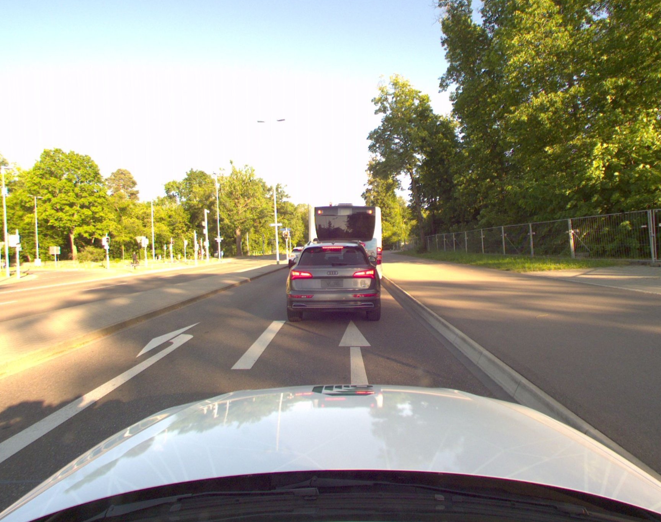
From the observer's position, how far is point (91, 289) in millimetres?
15500

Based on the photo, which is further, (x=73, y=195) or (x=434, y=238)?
(x=73, y=195)

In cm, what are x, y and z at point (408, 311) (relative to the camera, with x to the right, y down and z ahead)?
(180, 112, 848)

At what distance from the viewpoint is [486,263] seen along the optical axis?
18.6 m

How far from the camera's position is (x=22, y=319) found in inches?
307

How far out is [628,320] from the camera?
5.66 m

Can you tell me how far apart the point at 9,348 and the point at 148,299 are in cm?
492

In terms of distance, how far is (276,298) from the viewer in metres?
11.0

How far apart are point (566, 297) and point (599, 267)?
7.81 metres

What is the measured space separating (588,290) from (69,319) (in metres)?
11.4

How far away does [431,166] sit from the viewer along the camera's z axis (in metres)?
43.9

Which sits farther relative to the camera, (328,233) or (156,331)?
(328,233)

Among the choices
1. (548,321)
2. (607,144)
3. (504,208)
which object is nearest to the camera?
(548,321)

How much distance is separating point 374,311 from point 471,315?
181 cm

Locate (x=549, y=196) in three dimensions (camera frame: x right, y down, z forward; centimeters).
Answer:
(1109, -321, 1838)

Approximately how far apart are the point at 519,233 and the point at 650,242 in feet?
30.7

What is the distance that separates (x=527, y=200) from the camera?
19.7 m

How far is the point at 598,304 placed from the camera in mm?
7000

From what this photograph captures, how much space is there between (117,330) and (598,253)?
18592 mm

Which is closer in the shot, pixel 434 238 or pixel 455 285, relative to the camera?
pixel 455 285

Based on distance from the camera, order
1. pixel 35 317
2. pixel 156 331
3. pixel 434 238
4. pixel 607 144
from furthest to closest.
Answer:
pixel 434 238
pixel 607 144
pixel 35 317
pixel 156 331

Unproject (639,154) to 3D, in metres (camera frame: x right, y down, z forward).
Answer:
(13.64, -4.63, 15.87)

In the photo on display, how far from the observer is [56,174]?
66630mm
